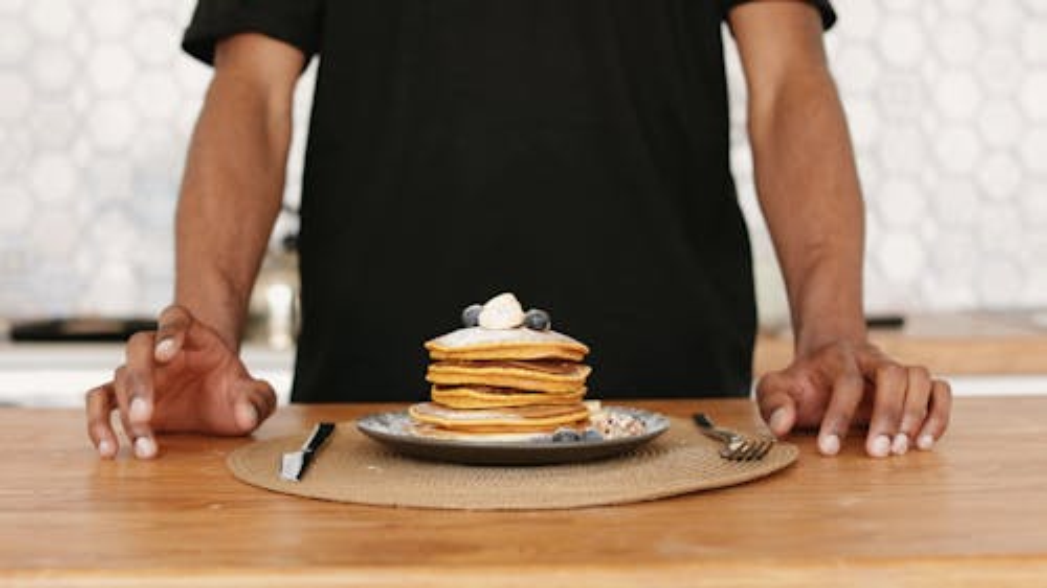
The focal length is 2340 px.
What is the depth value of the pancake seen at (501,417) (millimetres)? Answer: I'd estimate 1603 millimetres.
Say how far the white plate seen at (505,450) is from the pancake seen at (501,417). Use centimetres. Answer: Approximately 4.6 centimetres.
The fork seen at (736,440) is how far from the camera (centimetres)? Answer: Looks like 166.3 centimetres.
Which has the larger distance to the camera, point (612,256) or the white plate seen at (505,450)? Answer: Point (612,256) lies farther out.
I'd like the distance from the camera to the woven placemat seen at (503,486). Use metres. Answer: It's 1.521 metres away.
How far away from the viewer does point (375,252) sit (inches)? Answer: 91.0 inches, roughly.
